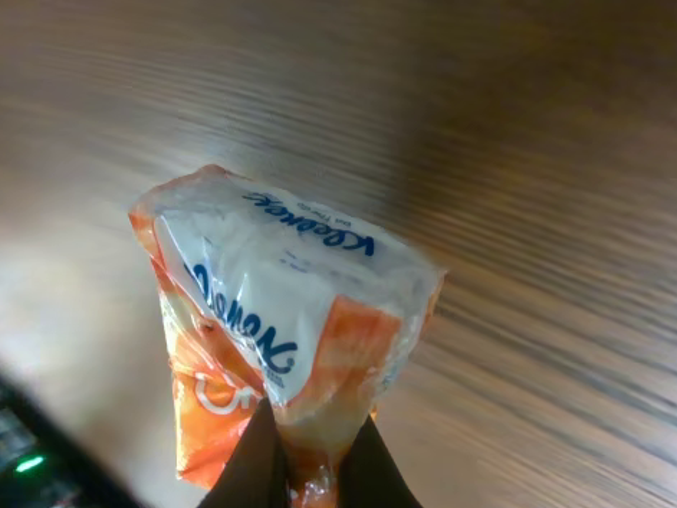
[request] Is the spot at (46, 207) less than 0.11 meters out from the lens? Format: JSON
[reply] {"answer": false}
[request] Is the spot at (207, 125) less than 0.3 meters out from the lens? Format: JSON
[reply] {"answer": true}
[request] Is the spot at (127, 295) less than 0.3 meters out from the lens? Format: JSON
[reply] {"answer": true}
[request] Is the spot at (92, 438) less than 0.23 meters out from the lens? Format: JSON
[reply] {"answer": false}
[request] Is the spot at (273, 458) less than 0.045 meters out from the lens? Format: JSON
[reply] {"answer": false}
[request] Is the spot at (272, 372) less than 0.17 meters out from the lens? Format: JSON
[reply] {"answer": true}
